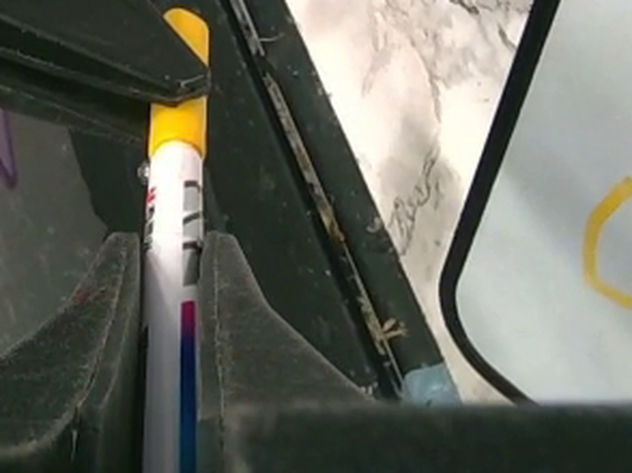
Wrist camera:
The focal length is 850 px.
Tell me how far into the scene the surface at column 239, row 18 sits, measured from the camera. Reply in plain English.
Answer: The distance from the camera to the surface at column 239, row 18 is 38.5 centimetres.
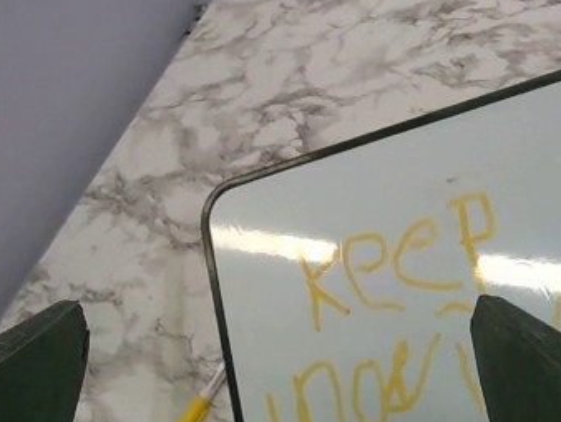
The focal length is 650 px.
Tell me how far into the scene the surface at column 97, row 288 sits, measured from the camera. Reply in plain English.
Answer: The distance from the camera to the surface at column 97, row 288 is 71.3 centimetres.
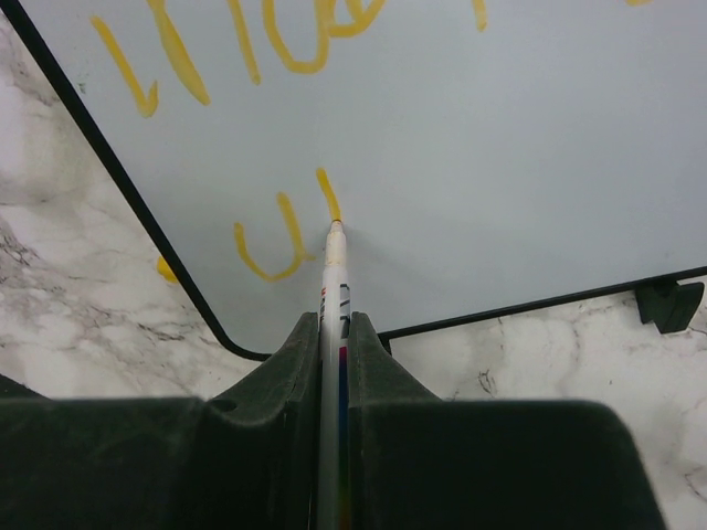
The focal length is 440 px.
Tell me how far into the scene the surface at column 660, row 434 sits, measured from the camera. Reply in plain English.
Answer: The distance from the camera to the surface at column 660, row 434 is 23.2 centimetres.
